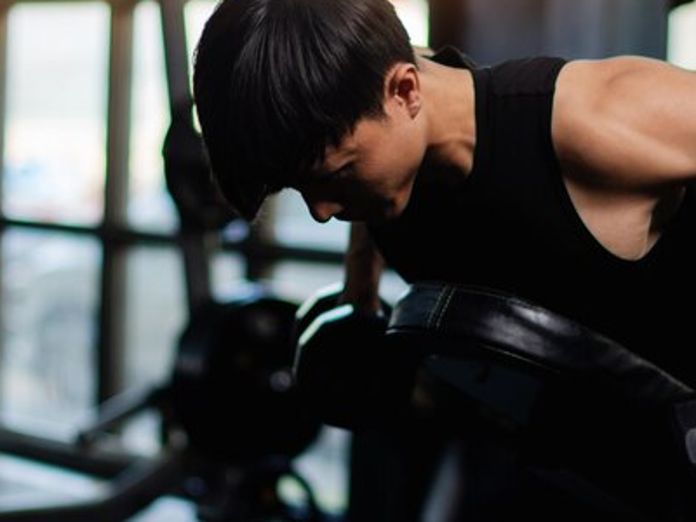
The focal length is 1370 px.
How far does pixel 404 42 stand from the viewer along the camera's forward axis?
3.74 feet

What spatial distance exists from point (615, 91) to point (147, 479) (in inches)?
74.8

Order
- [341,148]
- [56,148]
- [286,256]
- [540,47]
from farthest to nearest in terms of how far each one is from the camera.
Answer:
[56,148] > [286,256] > [540,47] > [341,148]

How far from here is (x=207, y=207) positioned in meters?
2.68

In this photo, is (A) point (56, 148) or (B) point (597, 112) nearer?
(B) point (597, 112)

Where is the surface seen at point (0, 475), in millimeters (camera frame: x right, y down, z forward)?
(-957, 593, 3803)

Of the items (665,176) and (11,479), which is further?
(11,479)

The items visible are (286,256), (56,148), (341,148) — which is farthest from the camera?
(56,148)

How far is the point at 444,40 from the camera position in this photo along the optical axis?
2837 millimetres

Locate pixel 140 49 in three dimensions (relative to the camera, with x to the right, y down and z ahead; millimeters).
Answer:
(-574, -584, 3805)

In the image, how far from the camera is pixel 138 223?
12.5 feet

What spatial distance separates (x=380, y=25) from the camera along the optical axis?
112cm

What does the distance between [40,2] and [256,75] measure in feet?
10.0

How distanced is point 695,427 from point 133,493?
1.99 meters

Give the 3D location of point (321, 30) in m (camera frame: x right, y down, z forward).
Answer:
(-0.02, -0.18, 1.09)

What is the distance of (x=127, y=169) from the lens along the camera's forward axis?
385cm

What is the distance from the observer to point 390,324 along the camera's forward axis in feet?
3.59

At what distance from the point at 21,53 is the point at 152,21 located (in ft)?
2.00

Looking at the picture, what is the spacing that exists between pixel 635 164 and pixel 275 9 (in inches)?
12.9

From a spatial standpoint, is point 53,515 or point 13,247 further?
point 13,247

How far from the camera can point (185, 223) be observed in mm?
2708

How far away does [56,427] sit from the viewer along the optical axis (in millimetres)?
4116

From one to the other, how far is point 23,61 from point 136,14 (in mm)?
555
